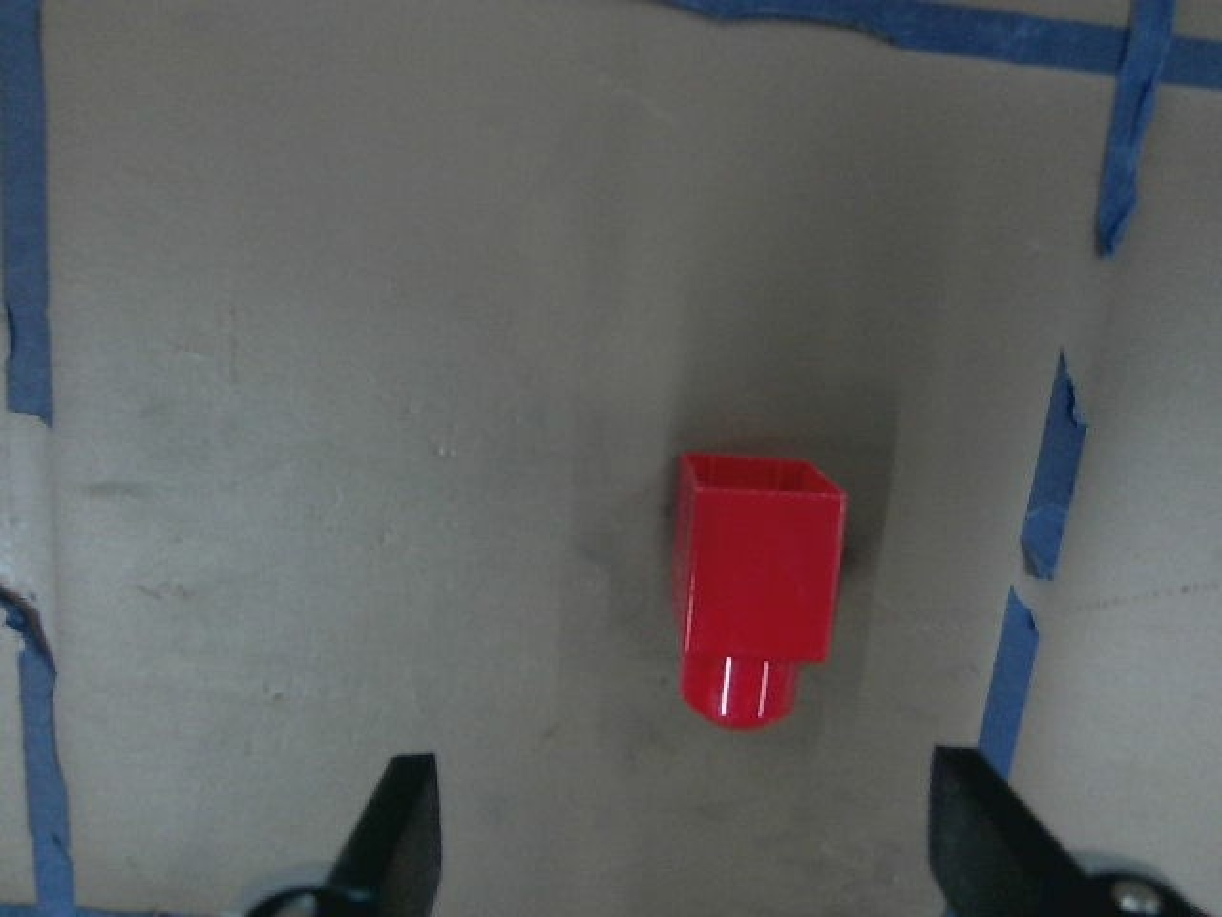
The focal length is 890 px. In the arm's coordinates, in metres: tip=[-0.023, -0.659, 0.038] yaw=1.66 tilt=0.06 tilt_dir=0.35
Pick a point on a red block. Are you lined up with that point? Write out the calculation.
Red block: pixel (760, 520)
Where the gripper would land: (659, 651)
Offset right in the image ≈ 0.019 m
Offset up in the image ≈ 0.041 m
Image right, in the arm's axes = (cos(yaw), sin(yaw)) = (cos(1.66), sin(1.66)) = (-0.089, 0.996)
Image up, in the arm's axes = (-sin(yaw), cos(yaw)) = (-0.996, -0.089)
Move = offset right · image right + offset up · image up = 0.019 · (-0.089, 0.996) + 0.041 · (-0.996, -0.089) = (-0.043, 0.015) m
Goal = tip + move = (-0.023, -0.659) + (-0.043, 0.015) = (-0.066, -0.644) m
Length of the move = √((-0.043)² + 0.015²) = 0.046 m
Lined up (within 0.02 m)? 0.046 ≥ 0.02, so no
